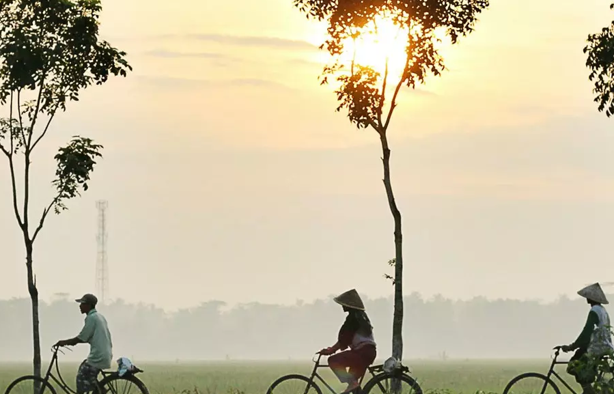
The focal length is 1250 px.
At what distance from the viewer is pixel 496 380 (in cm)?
6165

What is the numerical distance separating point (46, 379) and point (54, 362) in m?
0.31

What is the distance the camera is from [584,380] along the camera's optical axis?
726 inches

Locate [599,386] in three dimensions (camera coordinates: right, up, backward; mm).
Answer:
(4293, -2793, -18187)

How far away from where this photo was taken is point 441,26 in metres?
27.6

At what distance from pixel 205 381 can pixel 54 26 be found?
38.7 meters

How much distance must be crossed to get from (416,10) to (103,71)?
7113mm

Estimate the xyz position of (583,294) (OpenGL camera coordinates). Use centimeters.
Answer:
(427, -151, -1911)

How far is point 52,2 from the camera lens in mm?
27736

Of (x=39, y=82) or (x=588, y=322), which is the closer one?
(x=588, y=322)

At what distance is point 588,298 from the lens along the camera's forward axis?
19257 millimetres

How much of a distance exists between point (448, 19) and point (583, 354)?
10900mm

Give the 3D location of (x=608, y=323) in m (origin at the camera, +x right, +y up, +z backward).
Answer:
(4.53, -1.90, -18.60)

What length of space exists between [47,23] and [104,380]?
980cm

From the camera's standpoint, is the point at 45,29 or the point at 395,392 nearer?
the point at 395,392

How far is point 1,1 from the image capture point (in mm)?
28014

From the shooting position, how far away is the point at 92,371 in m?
21.3

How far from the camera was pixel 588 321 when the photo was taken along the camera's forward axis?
19.0 meters

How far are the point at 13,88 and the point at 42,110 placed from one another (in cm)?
78

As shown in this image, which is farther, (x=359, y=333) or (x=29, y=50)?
(x=29, y=50)

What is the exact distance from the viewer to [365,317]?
68.7ft
